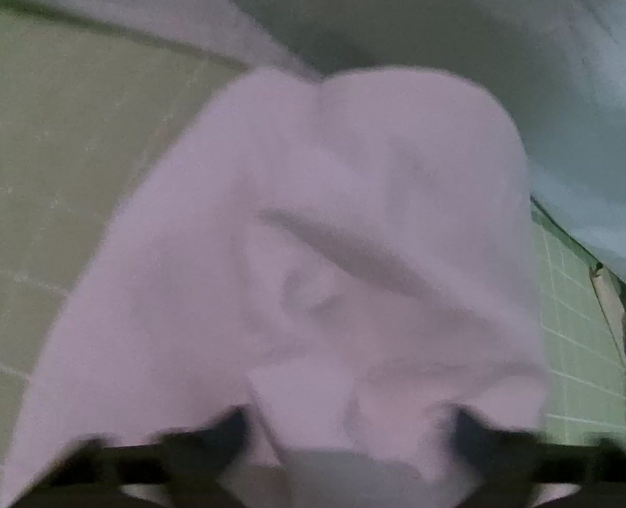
The point at [58, 153] is how far from the camera (centimeters)? Return JSON.
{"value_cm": 22.5}
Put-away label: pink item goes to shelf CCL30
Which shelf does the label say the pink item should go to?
The label says it should go to shelf CCL30.
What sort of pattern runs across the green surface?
Thin pale lines forming a grid
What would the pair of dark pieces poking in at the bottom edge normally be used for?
They look like gripper fingers, which are used for grasping and holding things.
The point at [311, 71] vs the green checked sheet @ [42, 163]: how much deeper into the scene is the first (centimeters)? Return JSON.
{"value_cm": 11.4}
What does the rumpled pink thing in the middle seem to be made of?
It seems to be made of soft fabric.
